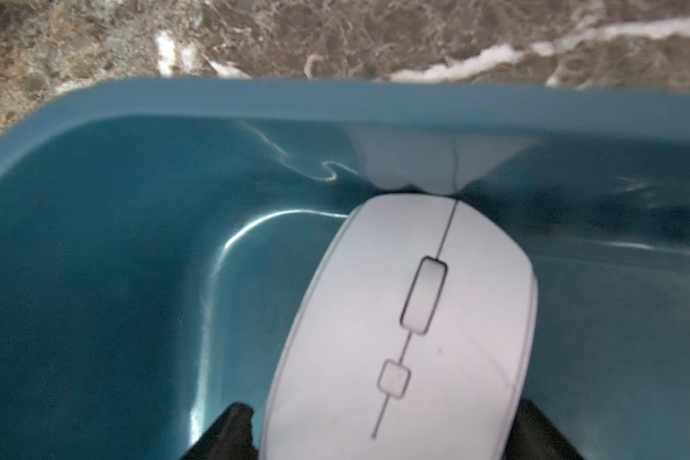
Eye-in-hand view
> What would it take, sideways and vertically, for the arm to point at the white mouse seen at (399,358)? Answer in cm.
right 0.5, up 2.8
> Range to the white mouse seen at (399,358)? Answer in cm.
7.8
